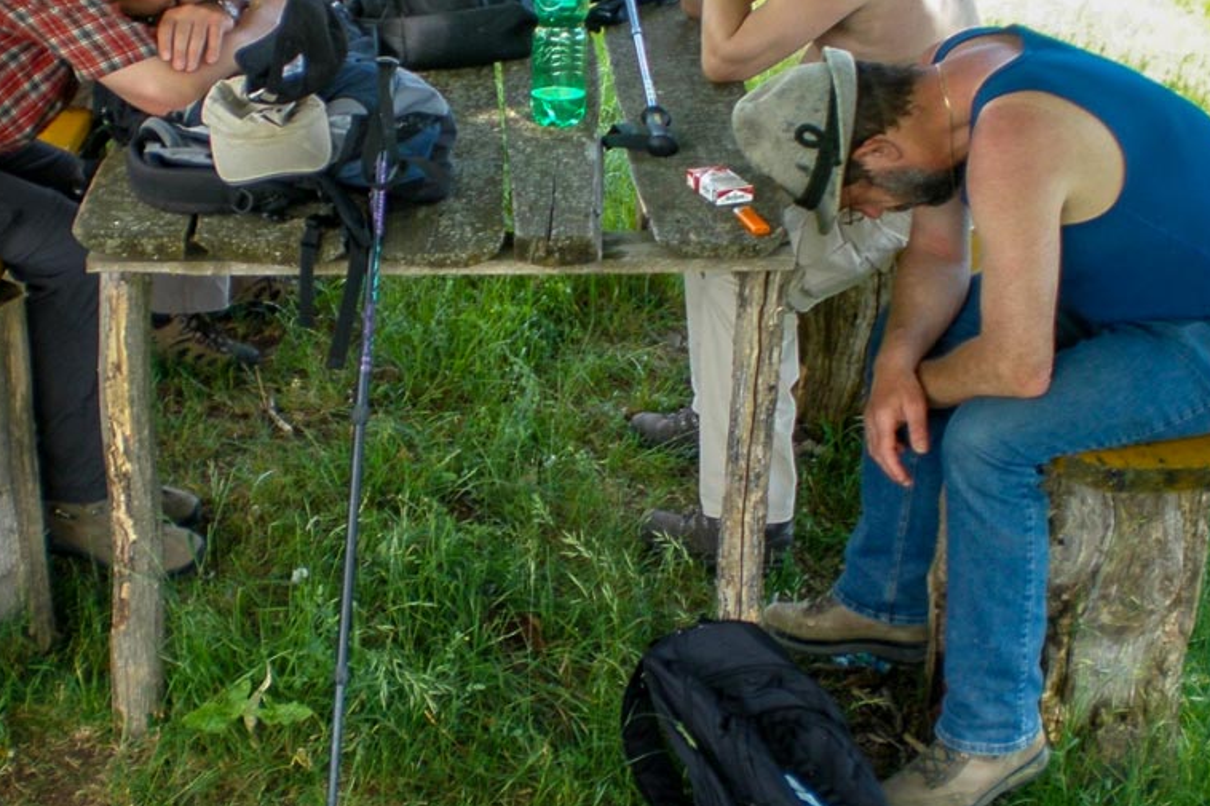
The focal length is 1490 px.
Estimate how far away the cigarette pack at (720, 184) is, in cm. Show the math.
Edges: (686, 182), (754, 187)
Physical size ~ 12.7 cm
Size in pixels = sqrt((754 - 686)**2 + (187 - 182)**2) = 68 px
Depth = focal length * physical size / size in pixels = 1490 * 12.7 / 68 = 278.3 cm
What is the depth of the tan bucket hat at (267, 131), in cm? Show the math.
Edges: (203, 124), (330, 124)
Physical size ~ 21.0 cm
Size in pixels = 330 - 203 = 127 px
Depth = focal length * physical size / size in pixels = 1490 * 21.0 / 127 = 246.4 cm
